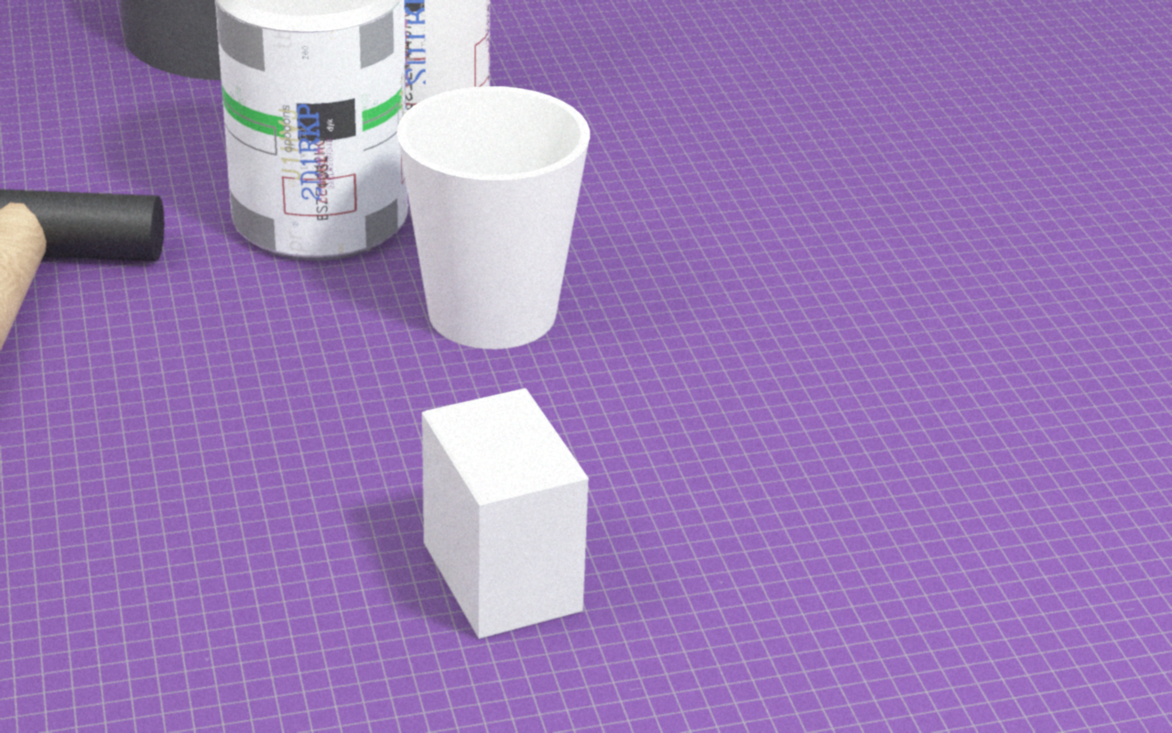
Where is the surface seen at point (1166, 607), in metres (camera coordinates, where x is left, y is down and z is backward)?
(-0.195, 0.081, -0.715)

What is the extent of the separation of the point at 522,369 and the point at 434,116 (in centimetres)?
10.4

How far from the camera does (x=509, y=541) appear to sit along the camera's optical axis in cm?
67.2

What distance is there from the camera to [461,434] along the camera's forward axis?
0.69 m

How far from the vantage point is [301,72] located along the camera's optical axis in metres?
0.82

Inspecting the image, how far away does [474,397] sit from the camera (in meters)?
0.80

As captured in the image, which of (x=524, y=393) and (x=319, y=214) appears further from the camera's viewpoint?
(x=319, y=214)

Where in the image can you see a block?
[504, 511]

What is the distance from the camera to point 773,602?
0.71 meters

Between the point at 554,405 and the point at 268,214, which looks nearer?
the point at 554,405

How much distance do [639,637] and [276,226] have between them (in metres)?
0.27

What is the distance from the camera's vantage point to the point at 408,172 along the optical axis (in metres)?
0.79

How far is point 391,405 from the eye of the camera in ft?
2.61

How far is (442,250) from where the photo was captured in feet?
2.63

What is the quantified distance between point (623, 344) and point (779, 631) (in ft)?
0.56

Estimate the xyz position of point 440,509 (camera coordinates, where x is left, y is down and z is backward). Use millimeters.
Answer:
(48, 47, -700)

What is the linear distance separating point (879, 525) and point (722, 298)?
0.15m

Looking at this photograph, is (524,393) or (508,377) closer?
(524,393)
